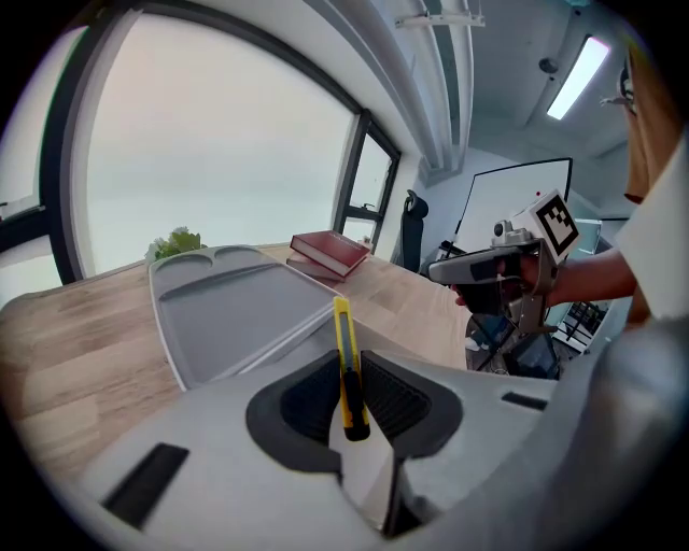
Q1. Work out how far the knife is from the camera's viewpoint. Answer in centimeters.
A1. 10.6

